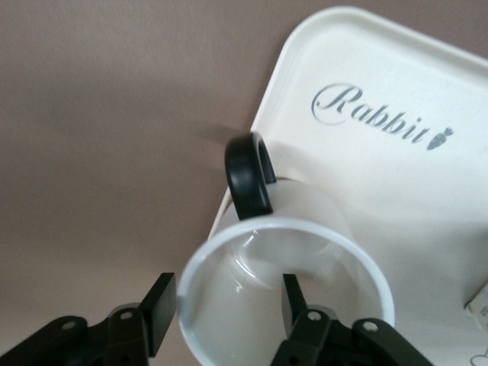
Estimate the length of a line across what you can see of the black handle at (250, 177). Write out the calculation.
Real size ≈ 3.7 cm
Opposite edges: (238, 136), (262, 215)
Apparent size = √((262 − 238)² + (215 − 136)²) = 83 px
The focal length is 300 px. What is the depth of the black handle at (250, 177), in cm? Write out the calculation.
Distance from the camera = focal length × real size / apparent size = 300 × 3.7 / 83 = 13.4 cm
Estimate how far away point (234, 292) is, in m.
0.19
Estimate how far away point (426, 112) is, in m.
0.18
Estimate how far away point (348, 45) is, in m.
0.17
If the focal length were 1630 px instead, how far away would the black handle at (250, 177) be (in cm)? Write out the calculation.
Distance from the camera = focal length × real size / apparent size = 1630 × 3.7 / 83 = 72.7 cm
